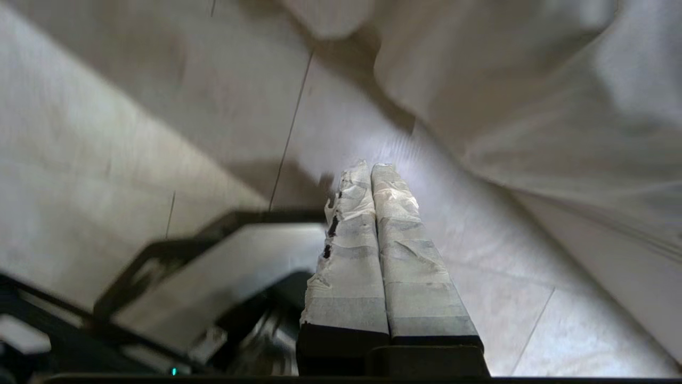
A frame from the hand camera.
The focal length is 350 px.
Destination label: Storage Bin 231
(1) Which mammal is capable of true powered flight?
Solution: The bat
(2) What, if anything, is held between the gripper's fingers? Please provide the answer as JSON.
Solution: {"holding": null}
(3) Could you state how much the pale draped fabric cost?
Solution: The price of the fabric cannot be determined from the photo.
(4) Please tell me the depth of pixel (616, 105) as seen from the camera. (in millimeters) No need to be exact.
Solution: 243 millimeters.
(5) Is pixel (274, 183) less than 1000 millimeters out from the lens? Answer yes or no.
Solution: Yes.
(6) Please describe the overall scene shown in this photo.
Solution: The photo looks down past two gripper fingers wrapped in worn, pale tape towards a light floor with thin dark seams. Pale fabric hangs at the upper right, while a dark frame-like structure with a small green light occupies the lower left. Shadows and patches of light fall across the floor.
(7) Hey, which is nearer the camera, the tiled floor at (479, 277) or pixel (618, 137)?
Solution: Pixel (618, 137).
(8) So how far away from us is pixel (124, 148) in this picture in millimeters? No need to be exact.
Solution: 632 millimeters.
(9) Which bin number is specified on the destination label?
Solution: Bin 231
